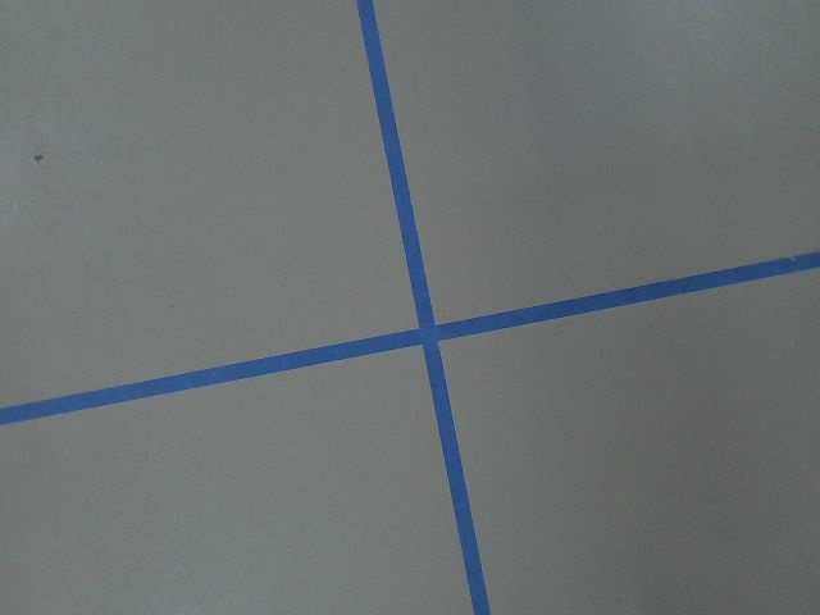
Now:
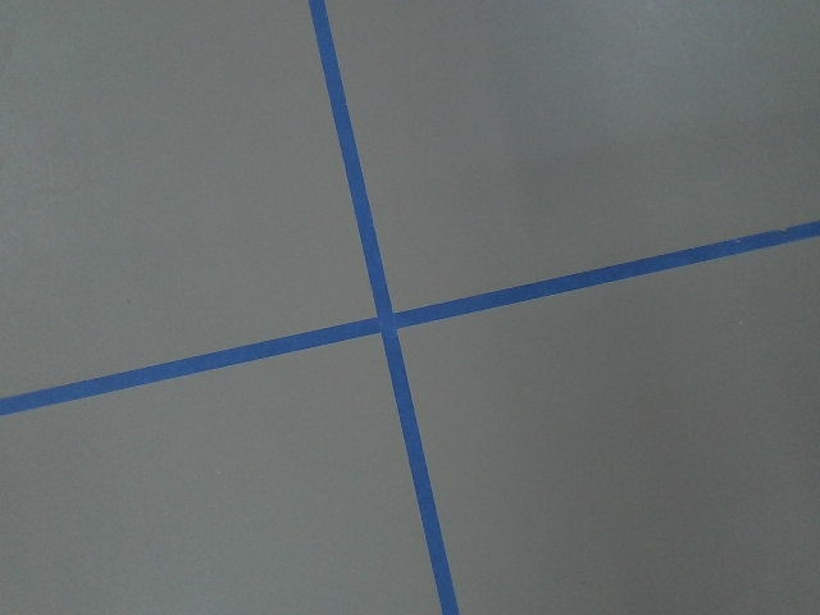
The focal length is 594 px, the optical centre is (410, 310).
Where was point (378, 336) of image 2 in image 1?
[419, 347]
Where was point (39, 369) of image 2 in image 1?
[84, 371]
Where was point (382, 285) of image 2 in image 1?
[424, 296]
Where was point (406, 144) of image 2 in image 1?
[453, 152]
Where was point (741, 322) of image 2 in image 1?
[791, 343]
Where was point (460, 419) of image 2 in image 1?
[499, 433]
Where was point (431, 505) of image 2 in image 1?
[467, 517]
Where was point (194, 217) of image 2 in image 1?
[237, 223]
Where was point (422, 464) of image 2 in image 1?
[459, 476]
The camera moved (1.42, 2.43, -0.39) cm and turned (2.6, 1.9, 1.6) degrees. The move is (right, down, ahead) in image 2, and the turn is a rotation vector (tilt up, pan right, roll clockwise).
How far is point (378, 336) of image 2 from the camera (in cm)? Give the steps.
Match in image 1: (419, 347)
Lens distortion: small
With the camera's turn undone = (419, 347) rotated by (-2.6, -1.9, -1.6) degrees = (401, 374)
Shift in y = 374 - 336 = 38 px
Pixels from centre = 374 - 310 = 64 px
Depth = (focal length * move down - pixels from centre * move ahead) / shift = (594 * 2.43 - 64 * (-0.39)) / 38 = (1443.42 - (-24.96)) / 38 = 1468.38 / 38 = 38.6 cm
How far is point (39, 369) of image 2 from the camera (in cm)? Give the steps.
Match in image 1: (84, 371)
Lens distortion: small
With the camera's turn undone = (84, 371) rotated by (-2.6, -1.9, -1.6) degrees = (58, 409)
Shift in y = 409 - 369 = 40 px
Pixels from centre = 409 - 310 = 99 px
Depth = (focal length * move down - pixels from centre * move ahead) / shift = (594 * 2.43 - 99 * (-0.39)) / 40 = (1443.42 - (-38.61)) / 40 = 1482.03 / 40 = 37.1 cm
